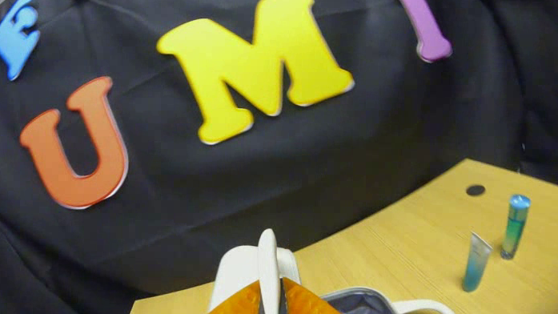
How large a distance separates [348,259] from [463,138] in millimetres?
534

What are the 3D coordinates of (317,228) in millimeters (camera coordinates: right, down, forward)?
(96, 201, 601)

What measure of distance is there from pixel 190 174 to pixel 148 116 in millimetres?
164

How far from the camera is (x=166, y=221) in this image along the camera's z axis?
512 millimetres

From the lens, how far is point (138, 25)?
415 mm

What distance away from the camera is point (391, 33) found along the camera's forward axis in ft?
1.752

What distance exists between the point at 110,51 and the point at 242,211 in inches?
20.09

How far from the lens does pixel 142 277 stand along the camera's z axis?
51.8 centimetres

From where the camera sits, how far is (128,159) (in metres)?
0.468

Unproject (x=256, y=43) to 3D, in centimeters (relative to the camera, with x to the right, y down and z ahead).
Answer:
(-4.5, -26.7, 47.7)

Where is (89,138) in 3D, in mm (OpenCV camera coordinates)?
(-410, -53, 437)

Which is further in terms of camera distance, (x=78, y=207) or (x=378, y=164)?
(x=378, y=164)

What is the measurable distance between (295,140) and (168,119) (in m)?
0.269

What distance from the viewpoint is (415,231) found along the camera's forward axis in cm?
43.4

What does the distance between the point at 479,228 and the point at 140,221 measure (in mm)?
703

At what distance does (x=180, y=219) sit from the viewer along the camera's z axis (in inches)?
20.44

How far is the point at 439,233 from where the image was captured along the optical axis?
391 millimetres

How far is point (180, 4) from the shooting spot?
42.7 centimetres

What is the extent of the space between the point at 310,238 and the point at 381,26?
0.645 m
